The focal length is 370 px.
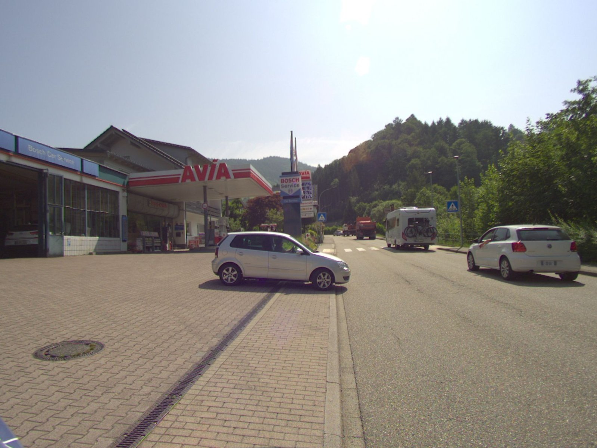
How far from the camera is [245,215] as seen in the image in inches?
2189

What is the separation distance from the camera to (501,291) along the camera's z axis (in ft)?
27.3

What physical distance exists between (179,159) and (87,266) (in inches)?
848

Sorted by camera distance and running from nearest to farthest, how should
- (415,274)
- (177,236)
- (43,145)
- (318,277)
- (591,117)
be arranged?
1. (318,277)
2. (415,274)
3. (43,145)
4. (591,117)
5. (177,236)

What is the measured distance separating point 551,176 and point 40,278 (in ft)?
68.8

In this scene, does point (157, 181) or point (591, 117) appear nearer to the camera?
point (591, 117)

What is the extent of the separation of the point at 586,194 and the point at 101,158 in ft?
82.6

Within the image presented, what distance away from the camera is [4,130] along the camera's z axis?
13804 millimetres

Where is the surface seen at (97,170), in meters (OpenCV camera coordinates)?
(-10.85, -2.81, 19.42)

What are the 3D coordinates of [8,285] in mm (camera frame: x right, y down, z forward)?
(-6422, 1332, 7867)

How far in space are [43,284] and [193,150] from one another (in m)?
25.1

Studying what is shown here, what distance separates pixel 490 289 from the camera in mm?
8586

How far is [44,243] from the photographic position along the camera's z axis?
15.6m

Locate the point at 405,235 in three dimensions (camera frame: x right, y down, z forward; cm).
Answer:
(664, 70, 2380)

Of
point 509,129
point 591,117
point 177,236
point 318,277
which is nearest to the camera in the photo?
point 318,277

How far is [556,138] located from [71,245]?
2296cm

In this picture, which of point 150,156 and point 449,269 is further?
point 150,156

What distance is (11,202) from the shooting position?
19.7 metres

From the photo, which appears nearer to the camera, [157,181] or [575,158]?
[575,158]

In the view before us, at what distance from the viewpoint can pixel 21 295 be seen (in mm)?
7039

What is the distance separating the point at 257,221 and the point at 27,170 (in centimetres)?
4441

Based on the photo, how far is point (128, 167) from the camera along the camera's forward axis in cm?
2564

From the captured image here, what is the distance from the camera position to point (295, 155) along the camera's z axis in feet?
76.2
